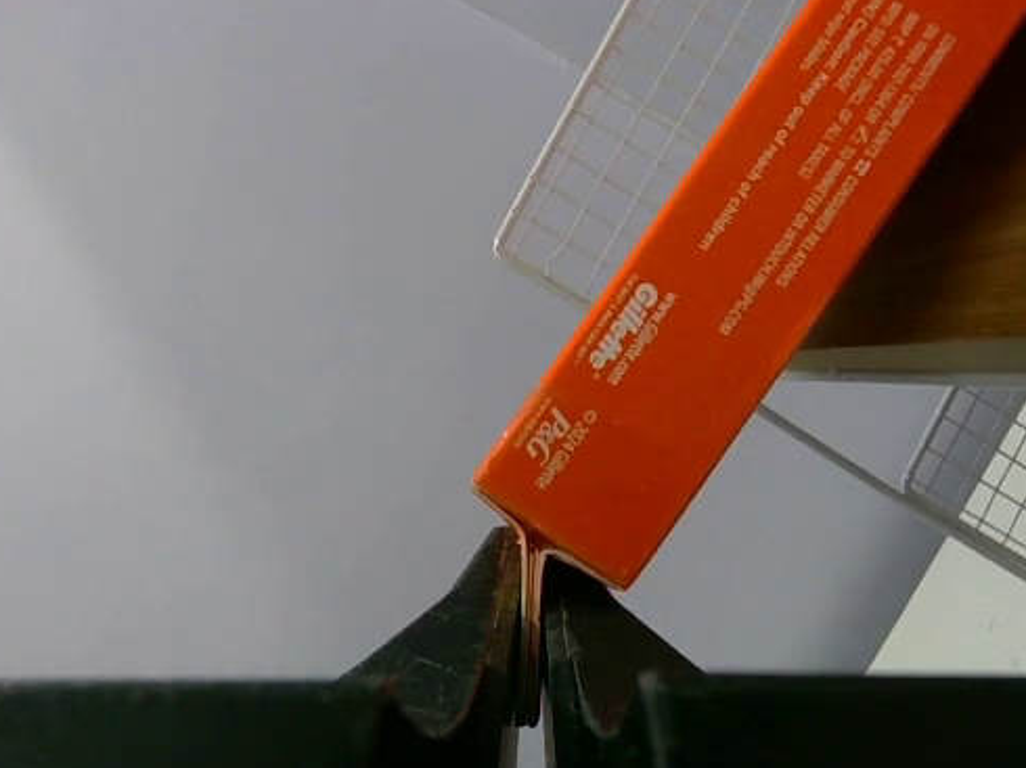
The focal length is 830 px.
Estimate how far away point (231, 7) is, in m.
0.645
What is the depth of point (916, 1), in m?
0.108
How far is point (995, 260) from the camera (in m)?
0.118
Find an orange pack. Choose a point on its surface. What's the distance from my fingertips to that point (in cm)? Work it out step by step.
Where the fingertips would meet: pixel (519, 527), depth ~ 14.9 cm
Orange pack: pixel (612, 446), depth ~ 10.5 cm
Ahead = object depth - fingertip depth = 10.5 - 14.9 = -4.4 cm
Right of the fingertips ~ 1.3 cm
Down from the fingertips ~ -1.6 cm
Total distance = sqrt(ahead**2 + right**2 + down**2) = sqrt((-4.4)**2 + 1.3**2 + (-1.6)**2) = 4.9 cm
